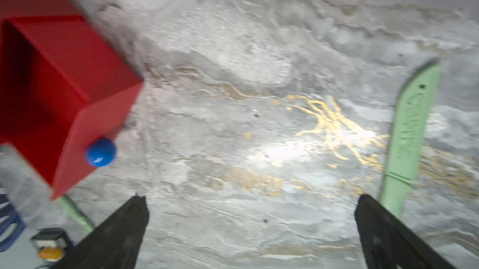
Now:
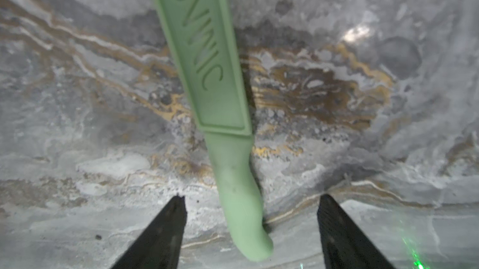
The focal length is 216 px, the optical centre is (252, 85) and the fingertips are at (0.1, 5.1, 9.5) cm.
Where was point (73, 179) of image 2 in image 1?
[284, 179]
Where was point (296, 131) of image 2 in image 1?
[433, 189]
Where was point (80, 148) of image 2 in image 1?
[303, 164]
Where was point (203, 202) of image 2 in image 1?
[354, 217]
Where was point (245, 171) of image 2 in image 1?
[398, 203]
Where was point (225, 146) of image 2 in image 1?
[396, 185]
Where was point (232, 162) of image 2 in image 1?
[395, 195]
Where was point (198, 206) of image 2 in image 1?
[349, 218]
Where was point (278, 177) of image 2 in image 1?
[412, 214]
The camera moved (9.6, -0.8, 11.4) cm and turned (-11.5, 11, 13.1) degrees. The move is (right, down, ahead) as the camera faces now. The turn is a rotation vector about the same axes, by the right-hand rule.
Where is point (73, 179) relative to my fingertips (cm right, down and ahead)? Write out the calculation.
Match in image 1: (284, 179)
Lens distortion: small
With the camera's turn undone = (284, 179) rotated by (11.5, -11, -13.1) degrees = (256, 126)
Disparity in x = 256 − 73 = 183 px
Pixels from centre = 256 − 252 = 4 px
Depth = (focal length × move right − pixels from centre × move ahead) ÷ disparity = (216 × 9.6 − 4 × 11.4) ÷ 183 = (2073.6 − 45.6) ÷ 183 = 2028 ÷ 183 = 11.1 cm
Right of the camera ≈ -9.2 cm
Down from the camera ≈ 4.5 cm
From the fingertips = (right, down, depth) − fingertips = (-9.2, 4.5, 11.1) − (0.1, 5.1, 9.5) = (-9.3, -0.6, 1.6) cm
Is that point where the fingertips would close? no
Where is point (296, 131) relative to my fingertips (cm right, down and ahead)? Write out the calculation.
Match in image 1: (433, 189)
Lens distortion: small
With the camera's turn undone = (433, 189) rotated by (11.5, -11, -13.1) degrees = (375, 100)
Disparity in x = 375 − 296 = 79 px
Pixels from centre = 375 − 252 = 123 px
Depth = (focal length × move right − pixels from centre × move ahead) ÷ disparity = (216 × 9.6 − 123 × 11.4) ÷ 79 = (2073.6 − 1402.2) ÷ 79 = 671.4 ÷ 79 = 8.5 cm
Right of the camera = (x − centre x) × depth ÷ focal length = (296 − 252) × 8.5 ÷ 216 = 1.7 cm
Down from the camera = (y − centre y) × depth ÷ focal length = (131 − 85) × 8.5 ÷ 216 = 1.8 cm
From the fingertips = (right, down, depth) − fingertips = (1.7, 1.8, 8.5) − (0.1, 5.1, 9.5) = (1.6, -3.3, -1.0) cm
Is that point where the fingertips would close? no
